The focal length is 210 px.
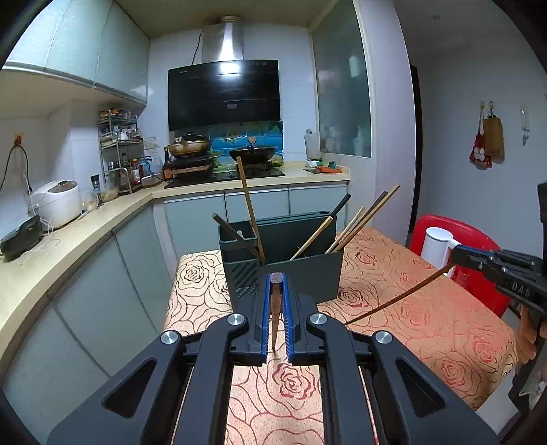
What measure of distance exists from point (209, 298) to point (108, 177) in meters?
1.235

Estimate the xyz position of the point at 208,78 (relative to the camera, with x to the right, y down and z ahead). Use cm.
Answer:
(-47.1, -108.2, 121.3)

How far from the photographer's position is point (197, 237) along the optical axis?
1.200 meters

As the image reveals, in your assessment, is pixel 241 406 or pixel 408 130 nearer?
pixel 241 406

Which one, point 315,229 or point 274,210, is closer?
point 315,229

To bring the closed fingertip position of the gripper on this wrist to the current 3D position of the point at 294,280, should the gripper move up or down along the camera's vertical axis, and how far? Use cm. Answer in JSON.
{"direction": "down", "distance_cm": 5.6}

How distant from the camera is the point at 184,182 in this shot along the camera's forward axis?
1199 mm

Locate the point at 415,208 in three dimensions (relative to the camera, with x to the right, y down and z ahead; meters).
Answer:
(1.707, -0.214, 2.093)

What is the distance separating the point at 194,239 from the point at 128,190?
55.3cm

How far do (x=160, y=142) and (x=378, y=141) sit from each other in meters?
1.537

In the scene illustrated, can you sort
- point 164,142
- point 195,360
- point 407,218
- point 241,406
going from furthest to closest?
point 164,142 → point 407,218 → point 241,406 → point 195,360

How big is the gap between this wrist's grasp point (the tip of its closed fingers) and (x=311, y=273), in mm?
237

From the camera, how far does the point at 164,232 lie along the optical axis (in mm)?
1153

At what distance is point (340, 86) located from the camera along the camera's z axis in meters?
1.094

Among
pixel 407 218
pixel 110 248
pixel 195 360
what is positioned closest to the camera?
pixel 195 360

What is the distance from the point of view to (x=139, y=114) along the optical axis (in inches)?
50.74

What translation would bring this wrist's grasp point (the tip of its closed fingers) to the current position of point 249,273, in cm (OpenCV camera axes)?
(-3.6, 3.8, 19.2)

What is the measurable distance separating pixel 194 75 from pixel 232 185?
960 mm

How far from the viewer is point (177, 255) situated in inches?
47.98

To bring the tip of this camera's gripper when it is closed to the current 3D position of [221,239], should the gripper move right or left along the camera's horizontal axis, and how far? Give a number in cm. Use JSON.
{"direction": "left", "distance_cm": 8.4}

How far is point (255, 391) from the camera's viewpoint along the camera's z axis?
22.2cm

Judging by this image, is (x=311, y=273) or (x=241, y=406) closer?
(x=241, y=406)

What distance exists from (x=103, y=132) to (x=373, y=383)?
1576 millimetres

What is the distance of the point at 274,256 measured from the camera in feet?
1.216

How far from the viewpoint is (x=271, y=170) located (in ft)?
4.616

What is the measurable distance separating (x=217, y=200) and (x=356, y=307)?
0.956 meters

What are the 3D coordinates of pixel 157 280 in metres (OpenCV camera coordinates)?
(-0.654, 0.305, 1.042)
